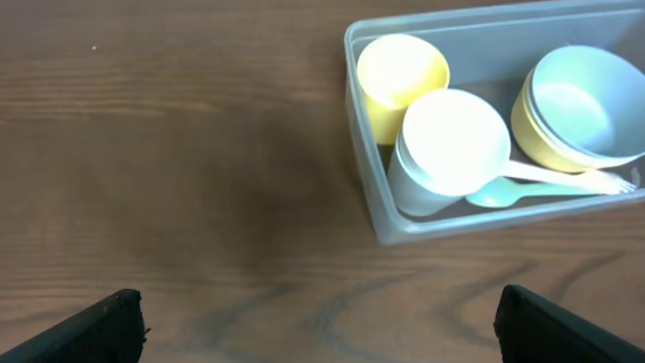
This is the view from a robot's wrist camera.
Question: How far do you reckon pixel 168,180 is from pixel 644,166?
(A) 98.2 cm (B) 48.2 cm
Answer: B

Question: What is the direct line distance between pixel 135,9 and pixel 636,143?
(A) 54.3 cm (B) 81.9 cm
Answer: A

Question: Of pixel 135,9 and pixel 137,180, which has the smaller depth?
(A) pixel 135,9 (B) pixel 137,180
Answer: B

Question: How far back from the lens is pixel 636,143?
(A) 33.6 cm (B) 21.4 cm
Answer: A

